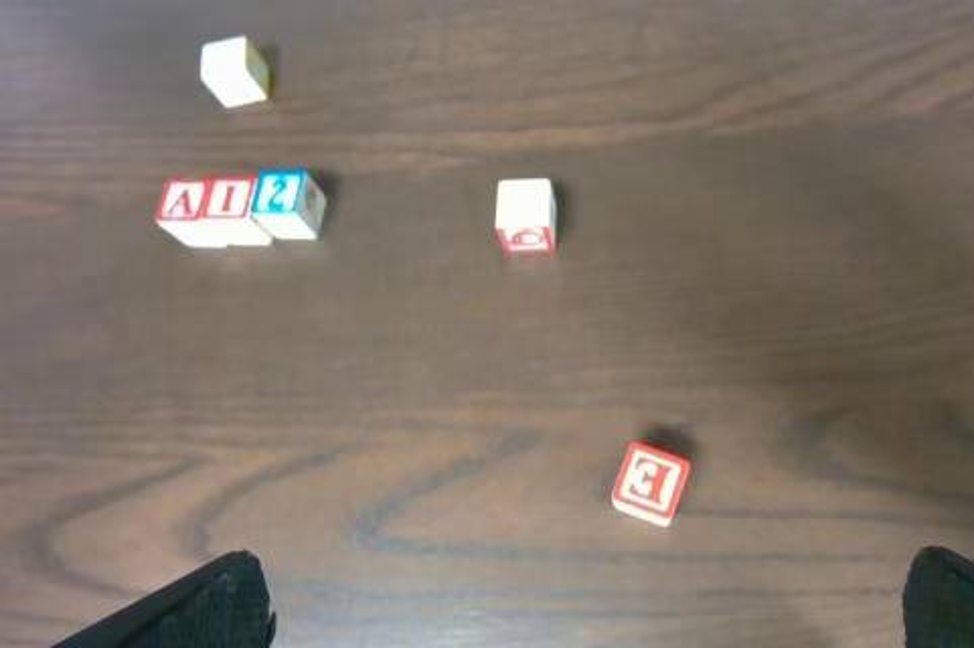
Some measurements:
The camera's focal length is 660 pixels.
Quick one: is the white block near (233, 67) under 3 centimetres wide? Write 1 for yes and 0 for no.
0
depth from camera for the white block near (233, 67)
Roughly is fine.
About 43 centimetres.
